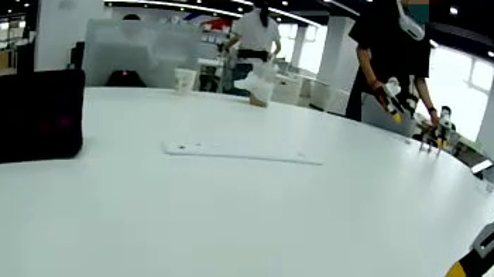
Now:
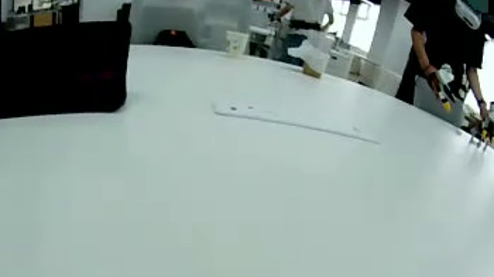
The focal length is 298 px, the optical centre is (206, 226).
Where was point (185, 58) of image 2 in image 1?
[136, 99]
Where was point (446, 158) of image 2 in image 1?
[396, 168]
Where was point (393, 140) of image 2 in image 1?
[337, 160]
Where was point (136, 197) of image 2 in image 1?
[97, 236]
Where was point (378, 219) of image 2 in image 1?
[321, 235]
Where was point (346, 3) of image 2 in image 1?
[294, 27]
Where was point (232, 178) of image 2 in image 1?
[181, 213]
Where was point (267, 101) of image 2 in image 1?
[214, 136]
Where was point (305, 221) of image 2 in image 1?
[250, 244]
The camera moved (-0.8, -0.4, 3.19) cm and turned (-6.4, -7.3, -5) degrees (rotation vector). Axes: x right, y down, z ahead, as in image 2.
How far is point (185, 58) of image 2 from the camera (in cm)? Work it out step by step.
Match in image 1: (136, 99)
Lens distortion: too large to triangulate
Estimated depth ≈ 70.6 cm
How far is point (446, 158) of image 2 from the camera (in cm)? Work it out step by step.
Match in image 1: (396, 168)
Lens distortion: too large to triangulate
Estimated depth ≈ 54.8 cm
